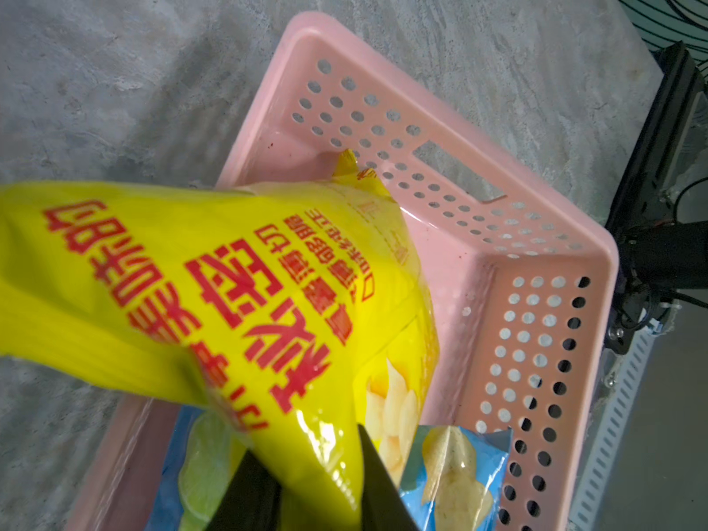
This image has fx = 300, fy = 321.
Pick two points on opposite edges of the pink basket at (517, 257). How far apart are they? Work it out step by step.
Real size ≈ 27.4 cm
Edge pixels: (277, 47), (587, 419)
Size in the image = √((587 − 277)² + (419 − 47)²) = 484 px
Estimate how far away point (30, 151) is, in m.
0.167
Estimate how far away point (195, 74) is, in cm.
19.9
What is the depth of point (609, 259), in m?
0.206
